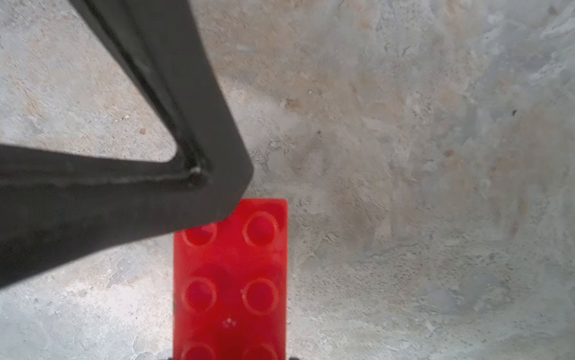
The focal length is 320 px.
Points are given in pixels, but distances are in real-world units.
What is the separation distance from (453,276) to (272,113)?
0.14 metres

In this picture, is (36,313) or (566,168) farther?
(566,168)

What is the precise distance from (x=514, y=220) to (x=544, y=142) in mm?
45

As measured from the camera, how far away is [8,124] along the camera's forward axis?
0.537 ft

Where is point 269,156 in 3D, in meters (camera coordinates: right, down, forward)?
(-0.012, -0.012, 0.190)

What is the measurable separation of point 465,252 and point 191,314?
17.9 centimetres

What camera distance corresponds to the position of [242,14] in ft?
0.62

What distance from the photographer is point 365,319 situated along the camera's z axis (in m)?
0.20

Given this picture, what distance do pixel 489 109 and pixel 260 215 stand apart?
0.18m

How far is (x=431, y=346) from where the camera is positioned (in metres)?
0.20

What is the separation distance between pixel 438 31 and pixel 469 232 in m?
0.11

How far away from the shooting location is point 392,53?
0.20m

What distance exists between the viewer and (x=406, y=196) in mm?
203

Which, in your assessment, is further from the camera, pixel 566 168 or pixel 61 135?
pixel 566 168

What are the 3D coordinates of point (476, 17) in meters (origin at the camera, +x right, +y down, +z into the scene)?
(0.105, -0.087, 0.213)

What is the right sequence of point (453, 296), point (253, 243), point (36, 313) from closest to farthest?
point (253, 243) < point (36, 313) < point (453, 296)

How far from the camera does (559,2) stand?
0.22m

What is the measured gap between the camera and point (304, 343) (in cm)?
19.0

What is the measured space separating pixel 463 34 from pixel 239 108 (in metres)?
0.14

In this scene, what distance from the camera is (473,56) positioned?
21.2 centimetres

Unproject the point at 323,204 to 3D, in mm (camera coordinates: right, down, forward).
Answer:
(19, 14, 195)

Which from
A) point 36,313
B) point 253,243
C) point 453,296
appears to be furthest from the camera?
point 453,296
